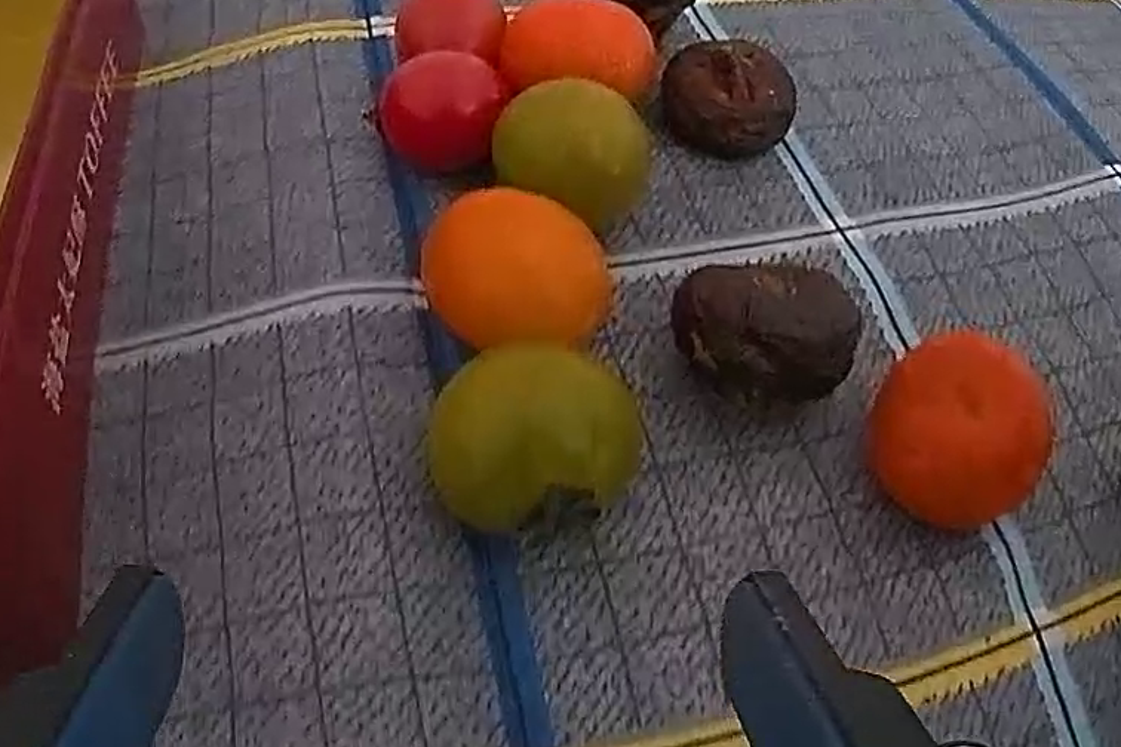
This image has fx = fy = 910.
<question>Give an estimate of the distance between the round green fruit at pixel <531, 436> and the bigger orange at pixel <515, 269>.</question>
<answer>Just about 3.7 centimeters.</answer>
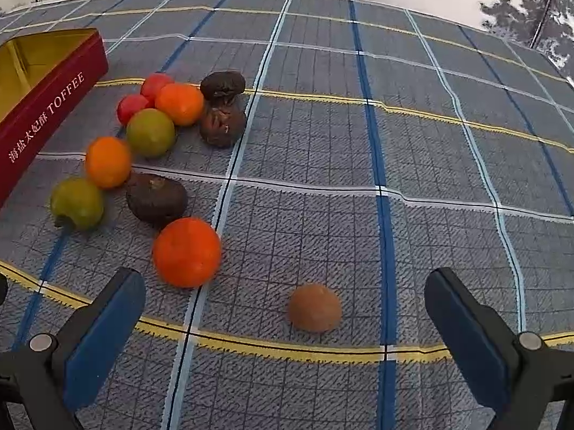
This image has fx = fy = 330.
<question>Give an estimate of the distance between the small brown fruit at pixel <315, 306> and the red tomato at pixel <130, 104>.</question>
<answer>Just about 20.1 centimeters.</answer>
